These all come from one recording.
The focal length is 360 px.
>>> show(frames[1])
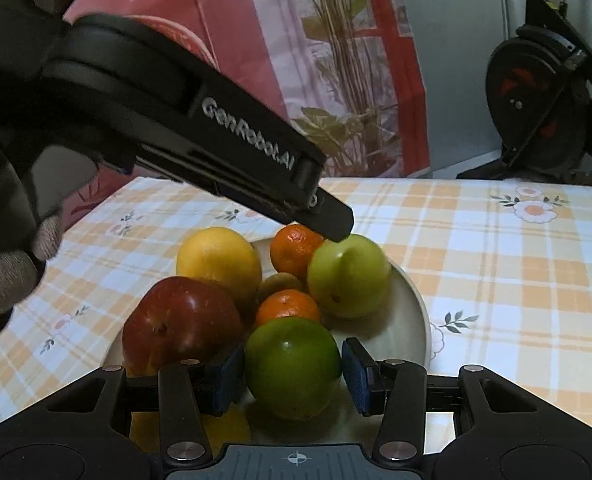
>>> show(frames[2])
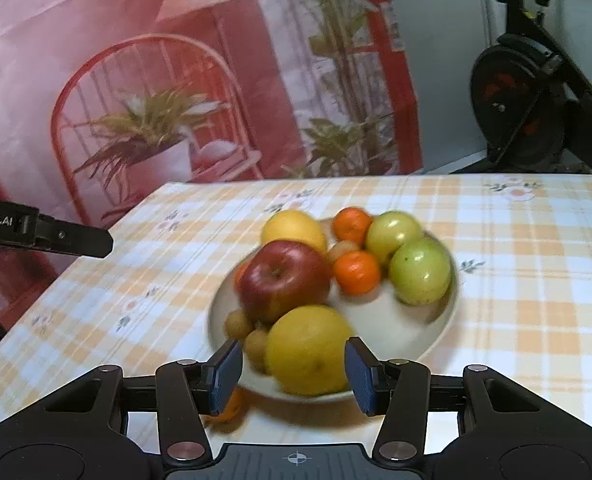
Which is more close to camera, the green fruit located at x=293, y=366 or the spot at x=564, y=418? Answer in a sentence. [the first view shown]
The nearer to the camera, of the green fruit located at x=293, y=366 and the spot at x=564, y=418, is the spot at x=564, y=418.

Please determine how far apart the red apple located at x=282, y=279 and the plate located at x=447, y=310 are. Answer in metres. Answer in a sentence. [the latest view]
Measured point to point, the red apple located at x=282, y=279 and the plate located at x=447, y=310 are 0.114 m apart.

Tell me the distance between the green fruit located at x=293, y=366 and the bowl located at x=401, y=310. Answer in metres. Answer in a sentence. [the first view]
The distance from the green fruit located at x=293, y=366 to the bowl located at x=401, y=310 is 0.090 m.

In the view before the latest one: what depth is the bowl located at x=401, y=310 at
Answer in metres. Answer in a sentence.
Looking through the camera, the bowl located at x=401, y=310 is about 0.188 m away.

